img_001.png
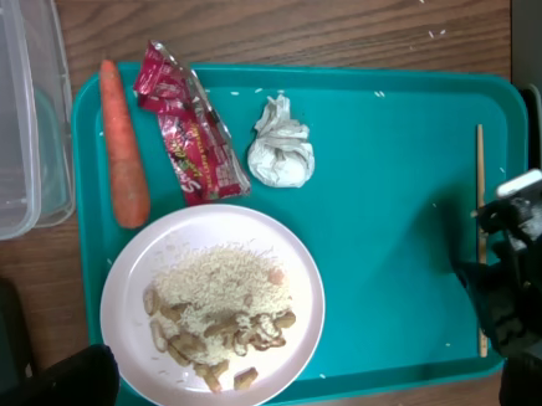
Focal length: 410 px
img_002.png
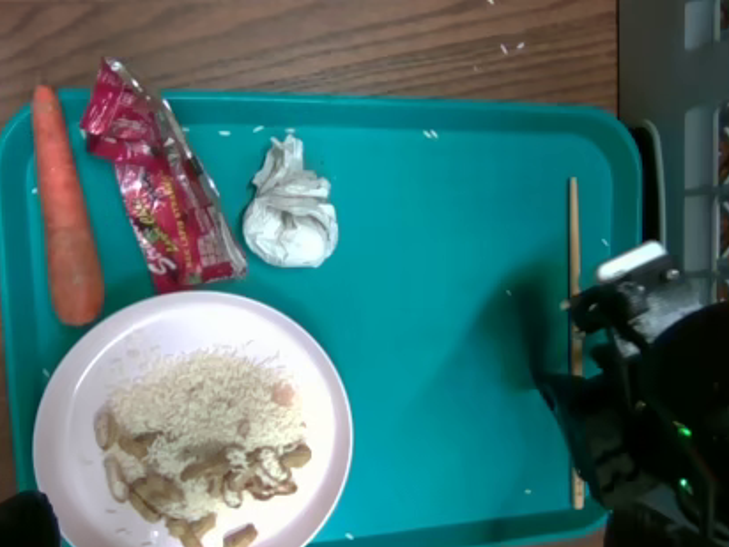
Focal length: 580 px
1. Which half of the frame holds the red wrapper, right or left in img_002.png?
left
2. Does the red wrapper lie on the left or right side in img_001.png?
left
